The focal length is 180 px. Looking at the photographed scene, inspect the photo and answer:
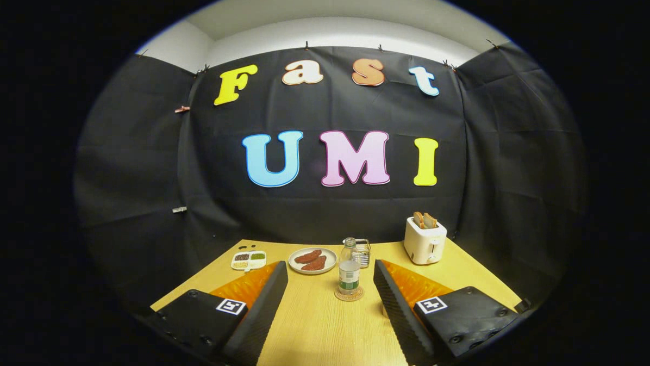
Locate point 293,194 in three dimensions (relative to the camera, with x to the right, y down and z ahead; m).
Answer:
(-0.155, 0.067, 0.870)

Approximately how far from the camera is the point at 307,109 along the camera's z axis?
0.844 meters

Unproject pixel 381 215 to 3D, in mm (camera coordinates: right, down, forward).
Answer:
(297, 195, 884)

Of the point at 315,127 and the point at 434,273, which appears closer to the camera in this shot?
the point at 434,273

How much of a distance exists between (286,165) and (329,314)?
0.738 meters

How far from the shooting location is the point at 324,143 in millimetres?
856

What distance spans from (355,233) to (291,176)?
1.543 ft

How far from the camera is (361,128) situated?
2.805ft

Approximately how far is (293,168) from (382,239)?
637 mm

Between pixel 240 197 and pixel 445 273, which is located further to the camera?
pixel 240 197

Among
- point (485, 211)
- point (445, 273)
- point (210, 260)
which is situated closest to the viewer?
point (445, 273)

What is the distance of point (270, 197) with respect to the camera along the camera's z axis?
2.863ft

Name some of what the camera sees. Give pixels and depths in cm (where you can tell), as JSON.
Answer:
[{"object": "round coaster", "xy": [349, 298], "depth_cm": 40.9}, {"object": "clear plastic bottle", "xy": [349, 266]}]

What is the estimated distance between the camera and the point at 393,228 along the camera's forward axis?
0.891 metres

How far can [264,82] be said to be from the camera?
0.826m

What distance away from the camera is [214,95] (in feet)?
2.693

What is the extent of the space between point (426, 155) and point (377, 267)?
952 millimetres

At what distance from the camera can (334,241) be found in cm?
88.9
